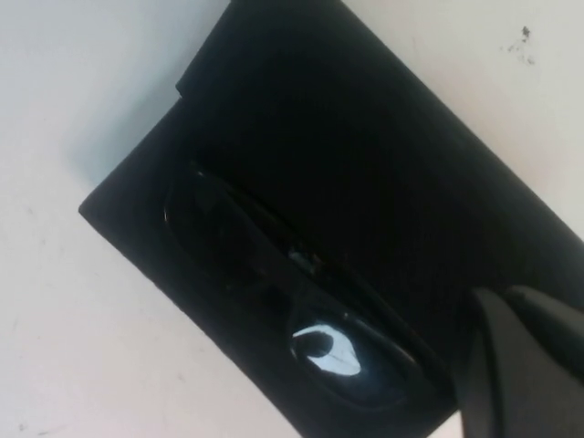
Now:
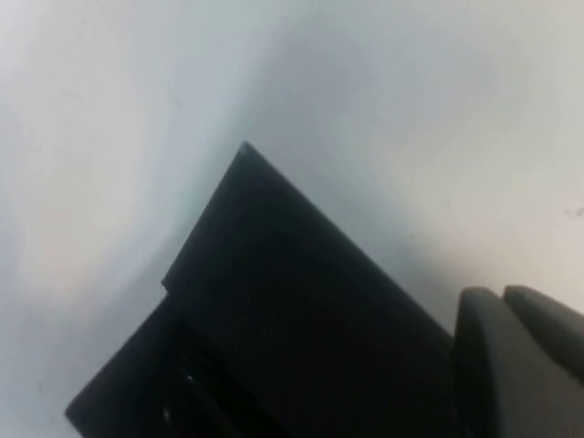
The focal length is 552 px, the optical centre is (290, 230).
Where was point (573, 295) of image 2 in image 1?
[510, 119]
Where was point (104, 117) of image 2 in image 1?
out of view
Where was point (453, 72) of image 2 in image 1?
out of view
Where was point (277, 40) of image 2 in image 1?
out of view
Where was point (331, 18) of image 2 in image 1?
out of view
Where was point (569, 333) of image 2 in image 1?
on the gripper
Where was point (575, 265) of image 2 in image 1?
[513, 96]
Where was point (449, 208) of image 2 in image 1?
[420, 51]
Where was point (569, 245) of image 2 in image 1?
[509, 80]
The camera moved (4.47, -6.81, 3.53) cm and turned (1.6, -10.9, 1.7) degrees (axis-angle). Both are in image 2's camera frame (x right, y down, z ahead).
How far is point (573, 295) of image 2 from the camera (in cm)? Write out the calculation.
Match in image 1: (510, 119)
Lens distortion: small
Corrected for the turn = (510, 119) rotated by (-1.6, 10.9, -1.7) degrees = (638, 116)
Parallax in y = 116 - 295 = -179 px
Pixels from centre = 116 - 230 = -114 px
Depth = (focal length * move down - pixels from centre * move ahead) / parallax = (552 * (-6.81) - (-114) * 3.53) / (-179) = (-3759.12 - (-402.42)) / (-179) = -3356.7 / (-179) = 18.8 cm
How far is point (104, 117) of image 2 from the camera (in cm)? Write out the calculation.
Match in image 1: out of view, so can't triangulate
Estimated depth ≈ 25.1 cm
